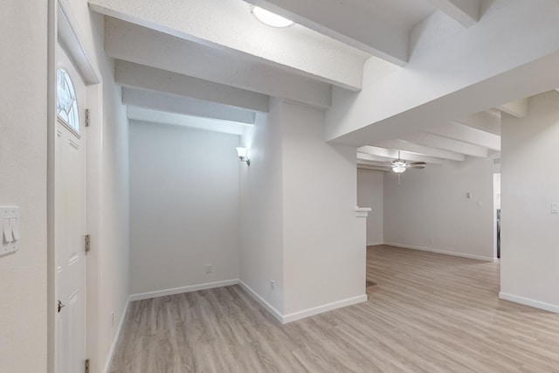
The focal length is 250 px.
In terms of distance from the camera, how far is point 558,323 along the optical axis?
2.71 m

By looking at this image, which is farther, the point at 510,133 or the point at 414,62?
the point at 510,133

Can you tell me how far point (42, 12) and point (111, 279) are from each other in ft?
6.44

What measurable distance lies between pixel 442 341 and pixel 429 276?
2377mm

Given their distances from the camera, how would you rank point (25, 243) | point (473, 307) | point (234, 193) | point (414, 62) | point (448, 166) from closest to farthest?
point (25, 243) < point (414, 62) < point (473, 307) < point (234, 193) < point (448, 166)

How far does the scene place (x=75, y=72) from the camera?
4.77 ft

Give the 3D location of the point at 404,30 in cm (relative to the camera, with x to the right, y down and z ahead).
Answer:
(101, -126, 204)

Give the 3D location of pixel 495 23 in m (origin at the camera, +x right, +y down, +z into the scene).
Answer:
(1.33, -1.00, 1.55)

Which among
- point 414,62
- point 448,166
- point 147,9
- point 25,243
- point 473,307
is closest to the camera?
point 25,243

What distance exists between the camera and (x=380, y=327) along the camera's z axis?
8.77 feet

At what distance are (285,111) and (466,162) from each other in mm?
5593

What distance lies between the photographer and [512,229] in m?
3.35

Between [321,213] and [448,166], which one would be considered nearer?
[321,213]

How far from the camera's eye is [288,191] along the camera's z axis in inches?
112

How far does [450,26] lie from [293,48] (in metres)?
1.13

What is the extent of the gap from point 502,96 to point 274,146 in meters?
2.06

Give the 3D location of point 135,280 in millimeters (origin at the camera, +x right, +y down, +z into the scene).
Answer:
(-2015, 1323, 3555)

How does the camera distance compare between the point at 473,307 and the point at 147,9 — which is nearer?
the point at 147,9

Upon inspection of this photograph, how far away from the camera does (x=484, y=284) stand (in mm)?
4012

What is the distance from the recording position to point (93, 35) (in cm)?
154

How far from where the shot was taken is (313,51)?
7.16 ft

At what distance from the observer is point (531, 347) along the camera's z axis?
2.29 meters

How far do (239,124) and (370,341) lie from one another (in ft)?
10.9
